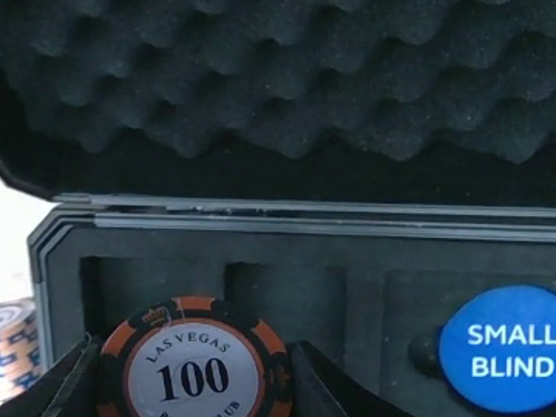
Quick one: depth of the spot at pixel (504, 172)? (in millimeters) No need to be exact. Say it as you would aloud.
Two hundred eight millimetres.
The spot at pixel (283, 187) and the spot at pixel (2, 301): which of them is farther from the lens?
The spot at pixel (2, 301).
which of the spot at pixel (462, 300) and the spot at pixel (414, 79) does the camera see from farther away
The spot at pixel (462, 300).
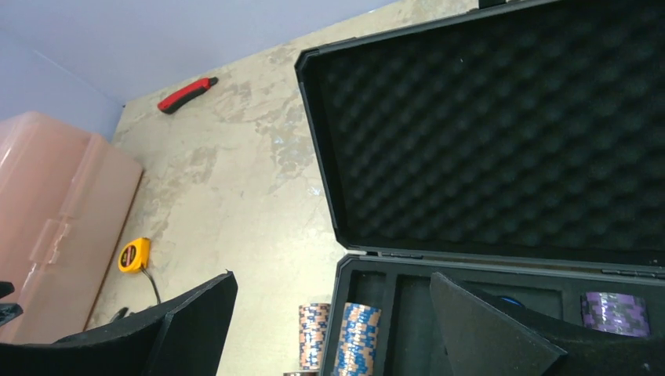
Quick one: depth of the spot at pixel (205, 229)? (in millimeters) No need to be exact. Say it as you would aloud.
Five hundred seventy-two millimetres.
The spot at pixel (583, 335) and the spot at pixel (134, 229): which of them is farther from the lens?
The spot at pixel (134, 229).
which of the spot at pixel (282, 288) and the spot at pixel (492, 236) does the camera see from farther away
The spot at pixel (282, 288).
